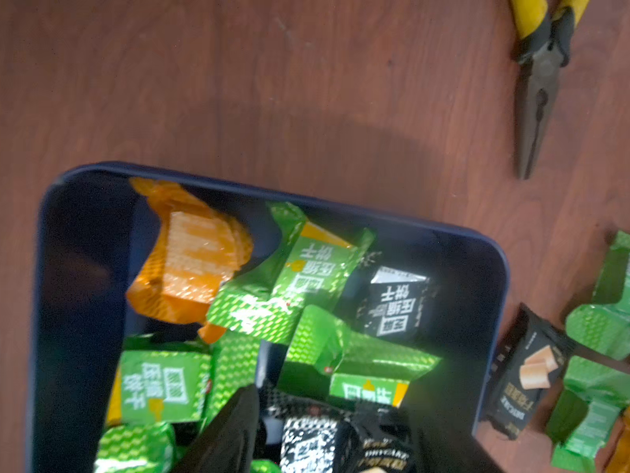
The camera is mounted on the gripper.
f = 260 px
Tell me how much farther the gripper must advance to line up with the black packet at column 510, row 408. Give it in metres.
0.052 metres
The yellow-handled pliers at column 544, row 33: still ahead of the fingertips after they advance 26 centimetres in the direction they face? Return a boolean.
false
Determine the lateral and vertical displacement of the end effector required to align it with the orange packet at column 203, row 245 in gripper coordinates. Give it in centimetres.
left by 6.7 centimetres, then up by 2.6 centimetres
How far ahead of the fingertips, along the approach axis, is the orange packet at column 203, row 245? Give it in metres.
0.056 metres
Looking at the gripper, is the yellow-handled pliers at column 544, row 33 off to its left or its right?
right
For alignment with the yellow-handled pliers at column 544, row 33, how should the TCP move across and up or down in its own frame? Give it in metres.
right by 0.123 metres, then up by 0.120 metres
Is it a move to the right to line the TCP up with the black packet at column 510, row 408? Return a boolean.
true
